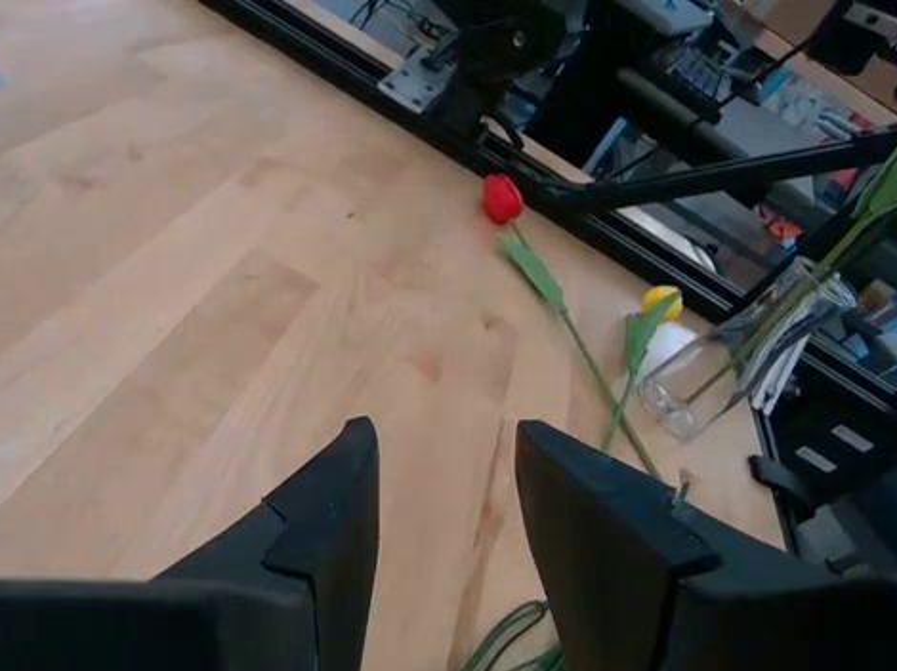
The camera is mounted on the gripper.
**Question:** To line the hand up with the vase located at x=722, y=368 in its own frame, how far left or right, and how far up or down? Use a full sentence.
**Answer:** The gripper should go 23.7 cm to the right and 11.3 cm down.

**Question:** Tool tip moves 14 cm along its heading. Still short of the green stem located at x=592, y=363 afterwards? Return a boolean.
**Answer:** true

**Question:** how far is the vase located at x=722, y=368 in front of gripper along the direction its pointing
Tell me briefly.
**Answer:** Estimated 32.8 cm.

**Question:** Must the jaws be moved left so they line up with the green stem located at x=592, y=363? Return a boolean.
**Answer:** false

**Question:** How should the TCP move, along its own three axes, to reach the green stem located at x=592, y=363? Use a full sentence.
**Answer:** Shift 14.4 cm to the right, 11.3 cm down and 34.0 cm forward.

